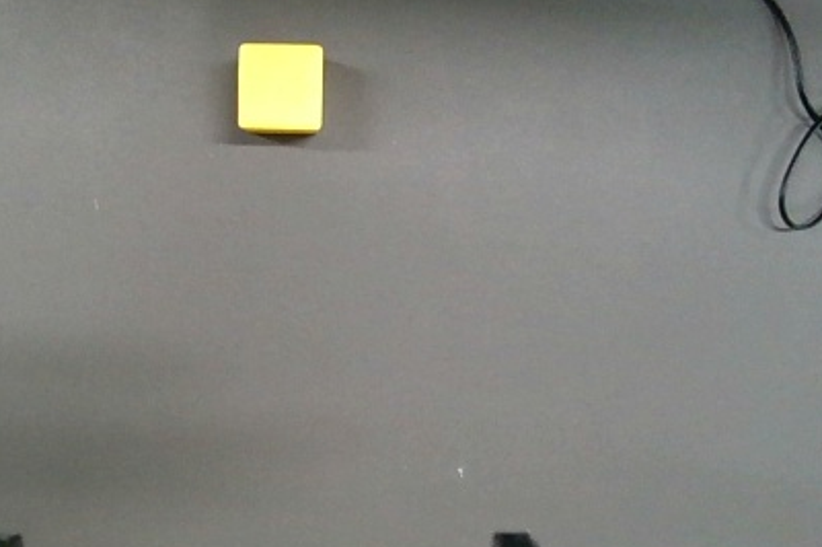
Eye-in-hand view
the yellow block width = 5 cm
